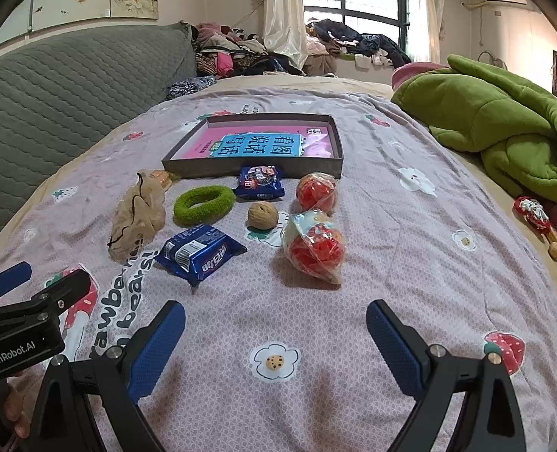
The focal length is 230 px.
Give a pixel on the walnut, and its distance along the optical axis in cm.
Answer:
(262, 216), 24.4 cm

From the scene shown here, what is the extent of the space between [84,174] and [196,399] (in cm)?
58.1

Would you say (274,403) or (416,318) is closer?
(274,403)

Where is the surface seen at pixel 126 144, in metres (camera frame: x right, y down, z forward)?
(-0.422, -0.232, 0.519)

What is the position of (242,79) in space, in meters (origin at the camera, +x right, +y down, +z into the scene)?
(-0.236, -0.974, 1.310)

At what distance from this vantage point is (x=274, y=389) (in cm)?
12.7

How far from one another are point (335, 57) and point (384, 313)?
290.0 centimetres

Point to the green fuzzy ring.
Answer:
[204,205]

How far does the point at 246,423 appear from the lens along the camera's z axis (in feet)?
0.359

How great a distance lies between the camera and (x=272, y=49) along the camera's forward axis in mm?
1806

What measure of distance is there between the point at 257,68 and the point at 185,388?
6.737 ft

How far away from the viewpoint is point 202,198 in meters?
0.302

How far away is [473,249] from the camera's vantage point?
0.687 ft

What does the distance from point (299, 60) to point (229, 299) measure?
248.6 cm

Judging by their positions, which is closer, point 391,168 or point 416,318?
point 416,318

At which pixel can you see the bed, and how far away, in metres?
(411, 276), 0.199 metres

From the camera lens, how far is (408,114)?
65.1cm

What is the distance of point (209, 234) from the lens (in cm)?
22.0

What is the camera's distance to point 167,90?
1.106 m

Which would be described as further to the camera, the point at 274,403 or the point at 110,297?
the point at 110,297
